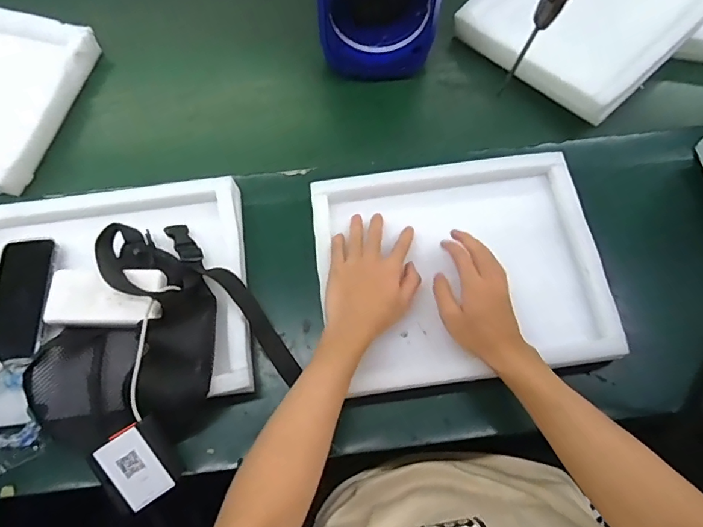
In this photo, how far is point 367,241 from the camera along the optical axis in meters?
0.625

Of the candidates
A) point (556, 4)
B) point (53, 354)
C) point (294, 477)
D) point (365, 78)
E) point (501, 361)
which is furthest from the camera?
point (365, 78)

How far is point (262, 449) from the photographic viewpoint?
464 mm

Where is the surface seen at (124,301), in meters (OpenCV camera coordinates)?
(-0.278, 0.047, 0.590)

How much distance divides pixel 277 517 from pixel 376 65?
2.142 ft

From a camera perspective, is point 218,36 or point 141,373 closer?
point 141,373

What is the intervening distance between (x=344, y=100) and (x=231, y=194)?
0.322 meters

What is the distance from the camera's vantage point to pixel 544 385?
1.660 ft

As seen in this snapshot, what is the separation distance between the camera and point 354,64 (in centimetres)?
78.0

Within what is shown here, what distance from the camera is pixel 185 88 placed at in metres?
0.856

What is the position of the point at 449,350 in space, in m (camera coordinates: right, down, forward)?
(0.122, 0.109, 0.597)

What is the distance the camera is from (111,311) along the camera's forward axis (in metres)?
0.582

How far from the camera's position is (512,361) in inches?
20.57

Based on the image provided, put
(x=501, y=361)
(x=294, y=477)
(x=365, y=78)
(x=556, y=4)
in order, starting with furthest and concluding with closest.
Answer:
1. (x=365, y=78)
2. (x=501, y=361)
3. (x=294, y=477)
4. (x=556, y=4)

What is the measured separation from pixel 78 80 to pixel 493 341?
0.725m

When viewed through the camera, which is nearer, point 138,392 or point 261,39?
point 138,392

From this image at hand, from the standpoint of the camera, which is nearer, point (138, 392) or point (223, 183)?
point (138, 392)

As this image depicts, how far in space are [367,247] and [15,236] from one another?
0.464 m

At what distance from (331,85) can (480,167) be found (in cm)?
32.1

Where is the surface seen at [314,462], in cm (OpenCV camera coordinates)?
(-3.8, 20.3, 48.6)

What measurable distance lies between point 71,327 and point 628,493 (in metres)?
0.632

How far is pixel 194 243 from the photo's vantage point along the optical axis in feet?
2.093

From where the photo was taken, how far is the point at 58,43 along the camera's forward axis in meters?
0.756
